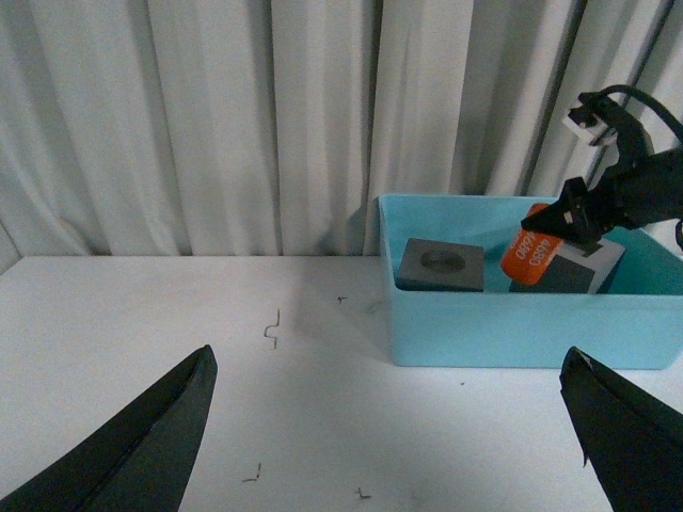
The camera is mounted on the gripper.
### how far is the blue box at (630, 328) away from the gripper tips
A: 0.251m
B: 0.694m
C: 0.418m
C

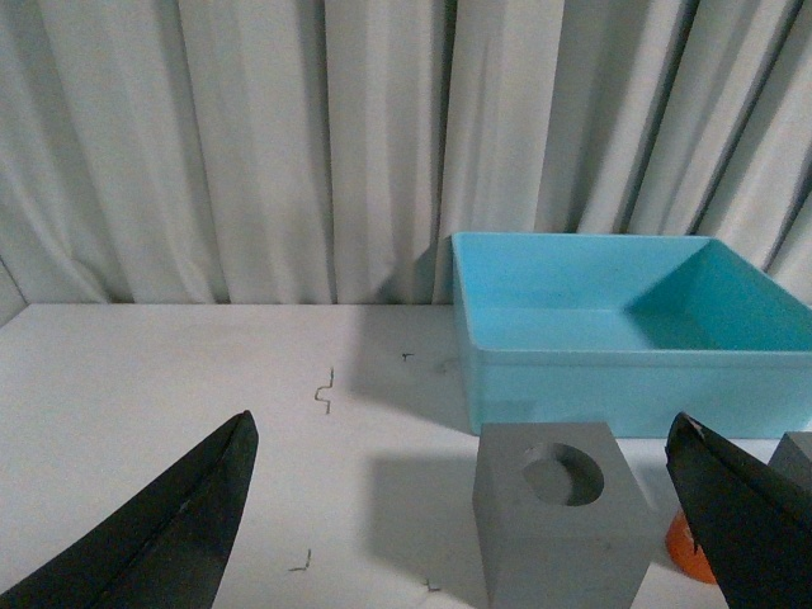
### how far is the recessed cube at (571, 536) away from the gripper tips
A: 0.123m
B: 0.068m
C: 0.396m
D: 0.220m
D

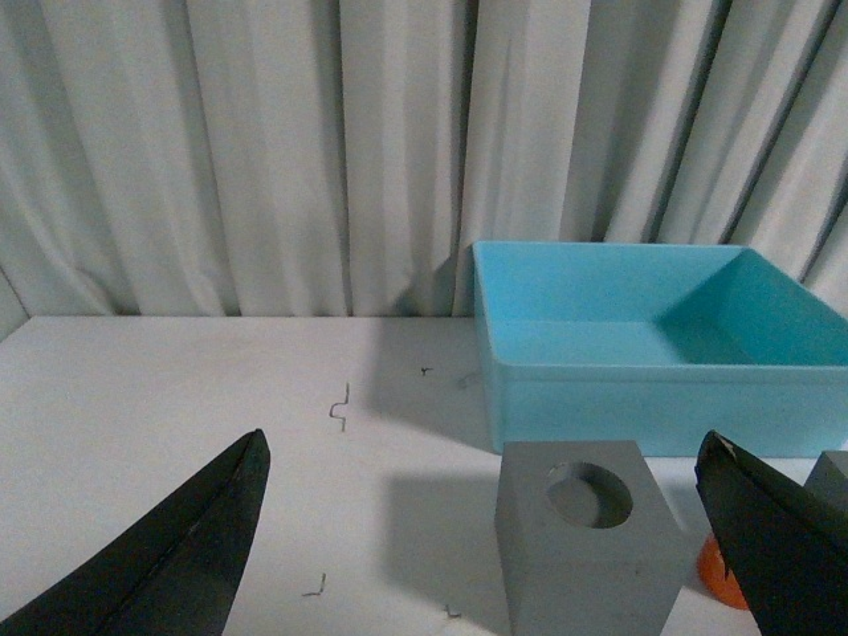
### how far is the recessed cube at (596, 562) away from the gripper tips
A: 0.130m
B: 0.370m
C: 0.219m
D: 0.077m
C

